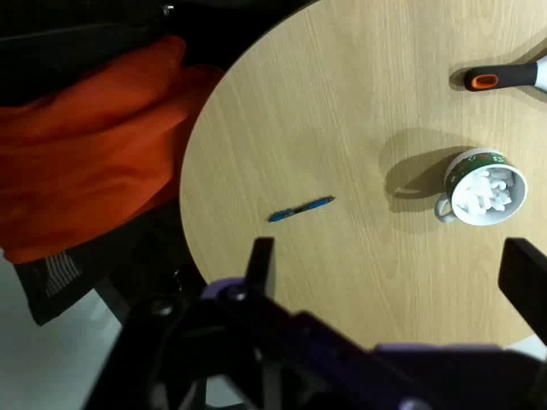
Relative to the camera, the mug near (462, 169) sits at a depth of 26.2 in.
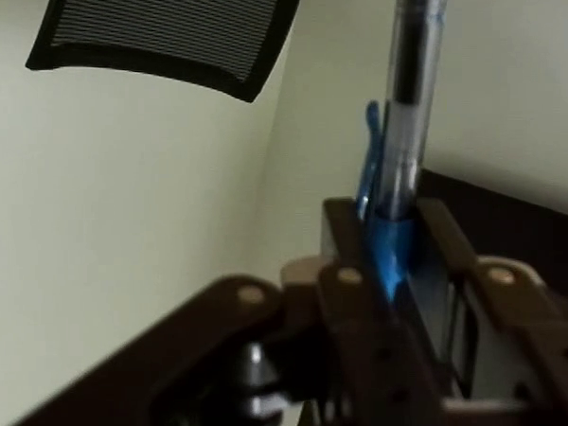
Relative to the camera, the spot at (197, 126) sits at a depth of 75.7 in.
